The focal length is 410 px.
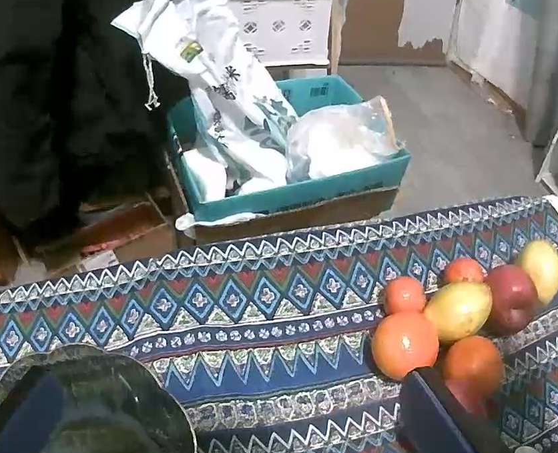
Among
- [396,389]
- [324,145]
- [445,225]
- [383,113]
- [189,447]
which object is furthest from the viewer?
[324,145]

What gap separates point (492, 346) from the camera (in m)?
0.350

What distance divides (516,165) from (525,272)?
1.095 m

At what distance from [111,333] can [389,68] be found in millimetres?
1713

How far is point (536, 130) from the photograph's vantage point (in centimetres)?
134.6

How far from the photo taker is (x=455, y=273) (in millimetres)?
423

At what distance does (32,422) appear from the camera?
78 millimetres

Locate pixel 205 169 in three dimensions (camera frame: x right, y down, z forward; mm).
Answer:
(-113, -89, 628)

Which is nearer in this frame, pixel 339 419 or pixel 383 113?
pixel 339 419

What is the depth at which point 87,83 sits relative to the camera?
55.9 cm

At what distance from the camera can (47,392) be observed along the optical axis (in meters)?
0.088

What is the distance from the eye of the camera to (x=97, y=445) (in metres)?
0.299

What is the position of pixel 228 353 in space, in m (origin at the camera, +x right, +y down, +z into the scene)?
(-0.045, 0.118, 0.364)

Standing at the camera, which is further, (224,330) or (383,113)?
(383,113)

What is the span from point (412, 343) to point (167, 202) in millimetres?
601

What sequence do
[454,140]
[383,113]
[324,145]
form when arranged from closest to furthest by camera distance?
[383,113] < [324,145] < [454,140]

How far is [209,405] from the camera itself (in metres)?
0.323

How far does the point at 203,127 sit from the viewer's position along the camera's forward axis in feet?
1.912

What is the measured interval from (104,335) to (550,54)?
1608 millimetres

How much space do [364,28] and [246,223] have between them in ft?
4.593

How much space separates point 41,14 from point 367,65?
1.550 meters

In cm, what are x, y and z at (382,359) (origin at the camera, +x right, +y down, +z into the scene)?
(9.6, 11.9, 35.3)

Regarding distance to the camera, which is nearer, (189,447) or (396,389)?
(189,447)
